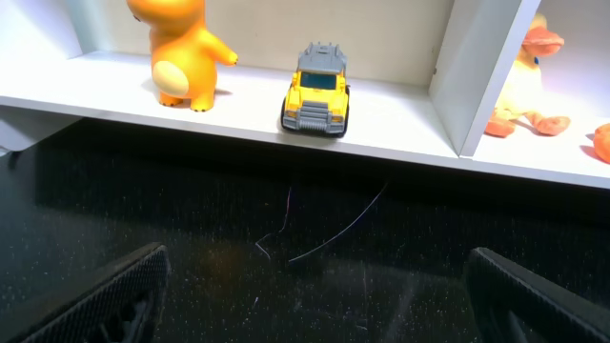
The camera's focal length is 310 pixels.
> depth from camera for point column 467, row 47
In cm, please. Reply in plain English.
The camera is 30.5 cm from point column 467, row 47.
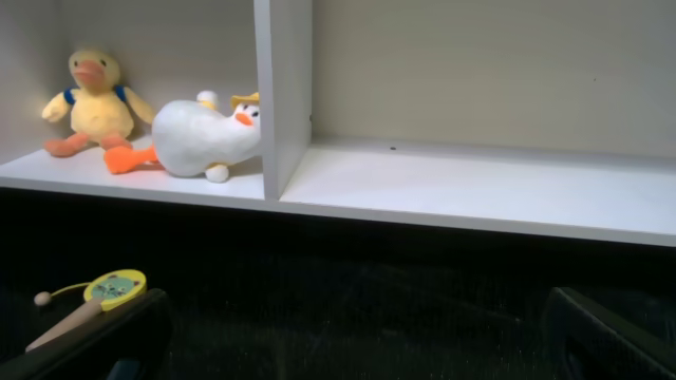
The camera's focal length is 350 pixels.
> depth from camera for point column 20, row 52
In cm, please. Reply in plain English.
The camera is 37.8 cm from point column 20, row 52.
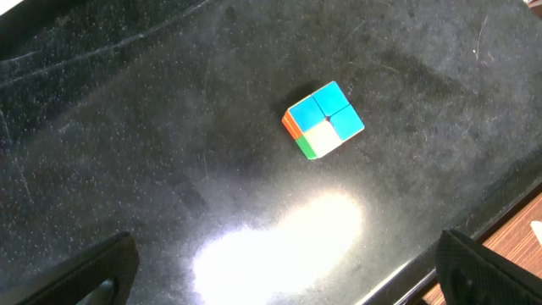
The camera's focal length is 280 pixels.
> depth from camera for point column 417, row 285
In cm, please. Reply in plain English.
The camera is 28.9 cm from point column 417, row 285.
